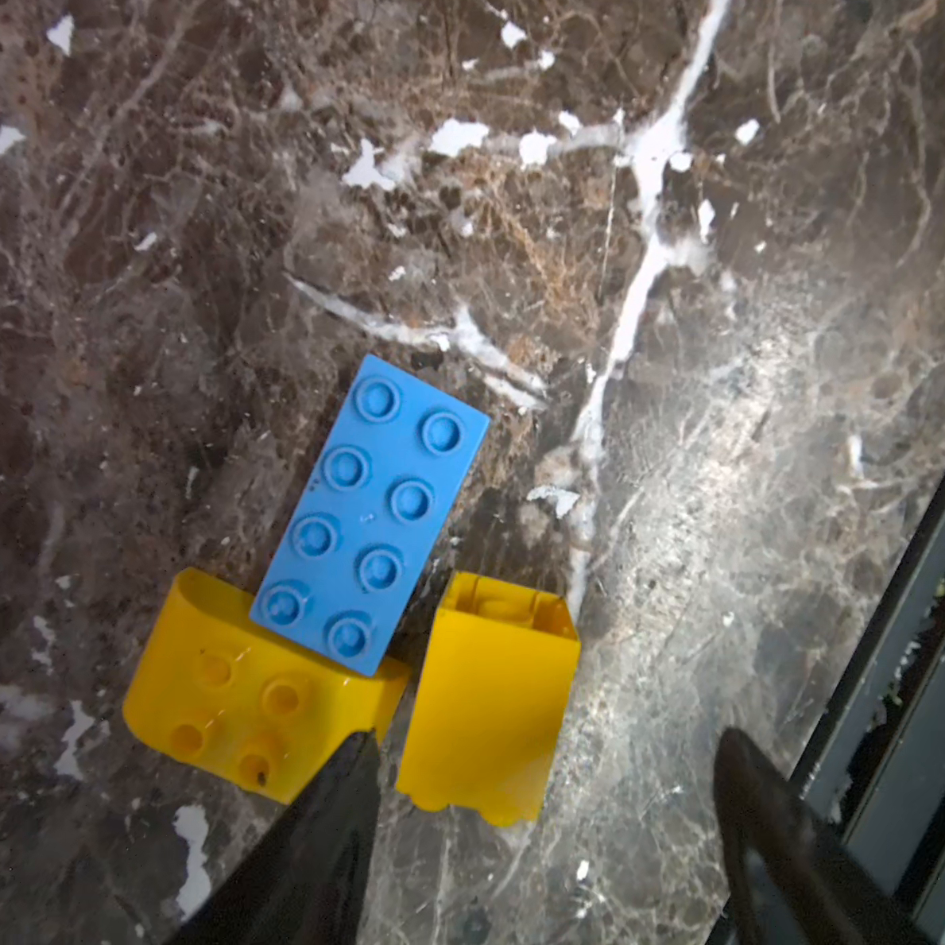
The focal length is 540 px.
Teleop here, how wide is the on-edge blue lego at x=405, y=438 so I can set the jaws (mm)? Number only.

31

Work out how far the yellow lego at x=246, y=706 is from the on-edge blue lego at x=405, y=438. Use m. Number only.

0.068

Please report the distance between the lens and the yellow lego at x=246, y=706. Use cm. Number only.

12.3

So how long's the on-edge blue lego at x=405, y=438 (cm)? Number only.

6.3

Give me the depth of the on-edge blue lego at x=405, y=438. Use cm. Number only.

12.3

